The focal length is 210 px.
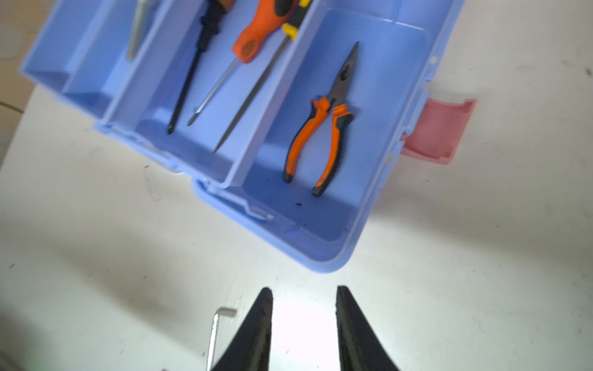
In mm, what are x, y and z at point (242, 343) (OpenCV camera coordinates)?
(-19, 46, 63)

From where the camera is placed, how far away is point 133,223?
0.891 ft

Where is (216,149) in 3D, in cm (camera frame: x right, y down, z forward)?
(-7.4, -2.5, 17.7)

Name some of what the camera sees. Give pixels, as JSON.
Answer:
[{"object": "pink latch", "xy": [438, 128]}]

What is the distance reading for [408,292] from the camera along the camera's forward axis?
19.8 centimetres

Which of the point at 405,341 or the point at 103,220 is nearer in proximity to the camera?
the point at 405,341

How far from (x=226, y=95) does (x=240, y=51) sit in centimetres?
3.6

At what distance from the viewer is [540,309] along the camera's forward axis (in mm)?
176

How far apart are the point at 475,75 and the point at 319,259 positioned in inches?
9.39

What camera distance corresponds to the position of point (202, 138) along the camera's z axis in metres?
0.182

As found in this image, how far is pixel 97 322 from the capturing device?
26.0 cm

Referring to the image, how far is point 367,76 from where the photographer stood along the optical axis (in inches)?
9.27

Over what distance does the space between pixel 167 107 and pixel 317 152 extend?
15.2 cm

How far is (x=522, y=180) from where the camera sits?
0.193m

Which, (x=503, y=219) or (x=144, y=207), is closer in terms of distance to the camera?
(x=503, y=219)

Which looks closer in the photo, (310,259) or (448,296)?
(310,259)

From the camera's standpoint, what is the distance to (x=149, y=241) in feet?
0.862

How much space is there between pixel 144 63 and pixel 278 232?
0.500 feet
